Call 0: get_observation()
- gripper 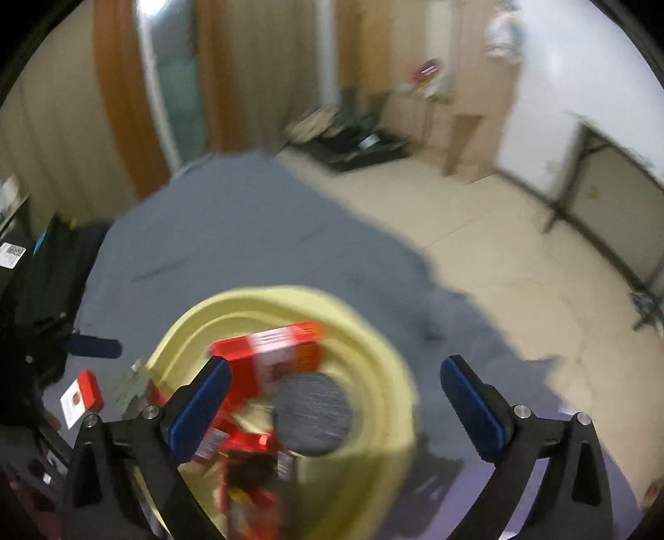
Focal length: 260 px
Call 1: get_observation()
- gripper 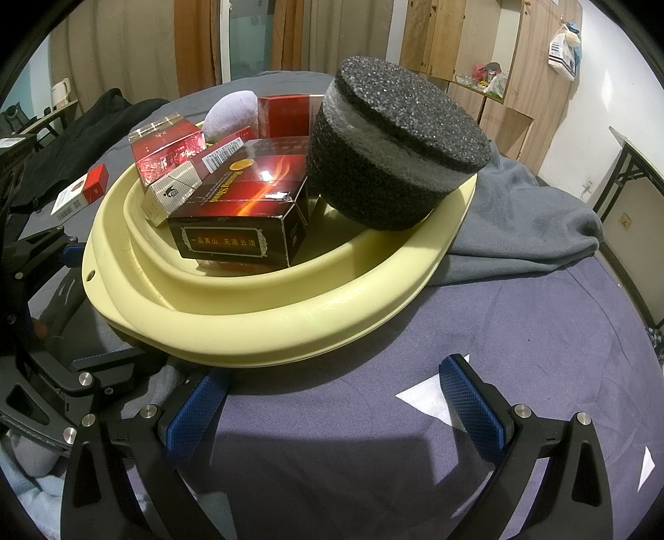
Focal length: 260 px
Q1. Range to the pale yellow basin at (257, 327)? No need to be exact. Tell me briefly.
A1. That's 7 centimeters.

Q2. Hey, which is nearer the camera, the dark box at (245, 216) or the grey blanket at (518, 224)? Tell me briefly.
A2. The nearer one is the dark box.

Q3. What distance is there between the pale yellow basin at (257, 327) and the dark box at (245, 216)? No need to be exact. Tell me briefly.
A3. I get 4 centimeters.

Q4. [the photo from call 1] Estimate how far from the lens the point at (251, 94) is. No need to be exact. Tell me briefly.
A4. About 19 centimeters from the camera.

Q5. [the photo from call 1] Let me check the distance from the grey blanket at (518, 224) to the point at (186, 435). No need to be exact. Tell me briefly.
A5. About 23 centimeters, straight-line.

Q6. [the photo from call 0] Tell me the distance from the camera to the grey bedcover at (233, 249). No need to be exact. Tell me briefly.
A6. The grey bedcover at (233, 249) sits about 39 centimeters away.

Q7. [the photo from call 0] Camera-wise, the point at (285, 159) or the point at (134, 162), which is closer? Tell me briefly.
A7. Going with the point at (134, 162).

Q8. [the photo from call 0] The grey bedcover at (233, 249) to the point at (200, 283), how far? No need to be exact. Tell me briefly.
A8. The distance is about 8 centimeters.

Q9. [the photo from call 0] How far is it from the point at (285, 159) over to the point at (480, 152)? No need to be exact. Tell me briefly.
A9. It's about 125 centimeters.

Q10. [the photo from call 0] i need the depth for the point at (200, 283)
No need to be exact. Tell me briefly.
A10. Close to 35 centimeters.

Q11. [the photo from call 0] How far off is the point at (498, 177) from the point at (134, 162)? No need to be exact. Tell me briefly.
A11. Roughly 228 centimeters in a straight line.

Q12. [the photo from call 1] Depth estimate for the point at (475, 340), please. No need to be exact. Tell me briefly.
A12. Maybe 12 centimeters.

